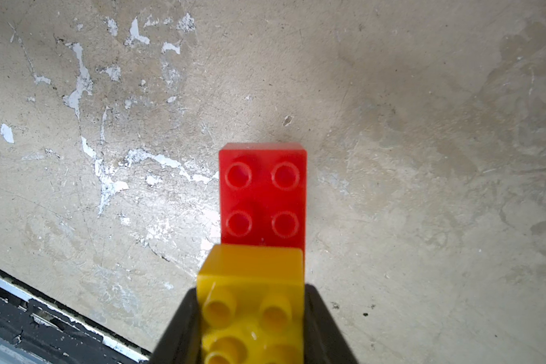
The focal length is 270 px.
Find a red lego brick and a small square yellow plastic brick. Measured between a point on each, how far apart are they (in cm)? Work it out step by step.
Red lego brick: pixel (262, 169), depth ≈ 9.9 cm
Small square yellow plastic brick: pixel (251, 278), depth ≈ 8.0 cm
Gap in the image plane ≈ 2.8 cm
Depth gap = 9.9 − 8.0 = 1.9 cm
Total distance = √(gap in the image plane² + depth gap²) = √(2.8² + 1.9²) = 3.4 cm
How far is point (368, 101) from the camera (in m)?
0.220
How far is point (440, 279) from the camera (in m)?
0.235
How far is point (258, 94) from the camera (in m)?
0.226
